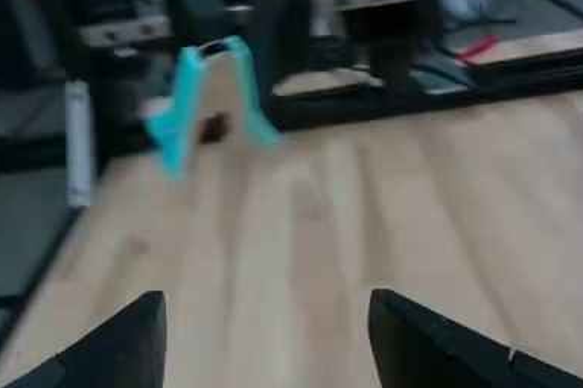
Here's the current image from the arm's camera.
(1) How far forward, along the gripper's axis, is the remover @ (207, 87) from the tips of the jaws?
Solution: 8.4 centimeters
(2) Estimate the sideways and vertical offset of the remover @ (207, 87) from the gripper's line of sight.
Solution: 1.9 centimeters left and 4.3 centimeters up
